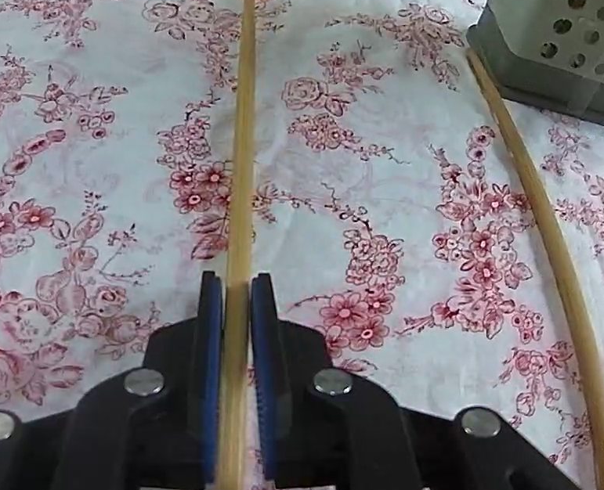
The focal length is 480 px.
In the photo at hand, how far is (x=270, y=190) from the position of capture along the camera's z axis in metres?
0.155

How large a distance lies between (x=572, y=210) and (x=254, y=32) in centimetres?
15.9

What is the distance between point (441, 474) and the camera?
7.3 centimetres

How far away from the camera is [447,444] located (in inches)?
2.90

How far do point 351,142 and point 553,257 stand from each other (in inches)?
3.48

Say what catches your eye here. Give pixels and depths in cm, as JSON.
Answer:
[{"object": "bamboo chopstick", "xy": [246, 131], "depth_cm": 16.2}]

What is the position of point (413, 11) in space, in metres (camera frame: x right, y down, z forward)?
(0.064, -0.123, 0.234)

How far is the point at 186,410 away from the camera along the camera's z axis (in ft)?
0.245

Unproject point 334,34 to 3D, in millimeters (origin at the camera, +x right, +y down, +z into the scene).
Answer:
(17, -96, 208)

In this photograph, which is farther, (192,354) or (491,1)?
(491,1)

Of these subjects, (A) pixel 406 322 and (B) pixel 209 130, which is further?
(B) pixel 209 130

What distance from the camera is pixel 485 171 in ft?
0.591

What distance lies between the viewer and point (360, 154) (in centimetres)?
17.1

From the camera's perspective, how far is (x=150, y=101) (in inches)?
6.47

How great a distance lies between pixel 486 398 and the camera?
5.22 inches

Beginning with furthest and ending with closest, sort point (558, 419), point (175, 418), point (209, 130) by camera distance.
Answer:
point (209, 130) > point (558, 419) > point (175, 418)

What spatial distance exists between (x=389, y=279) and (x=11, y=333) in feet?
0.364

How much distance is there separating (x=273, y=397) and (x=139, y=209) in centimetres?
8.5
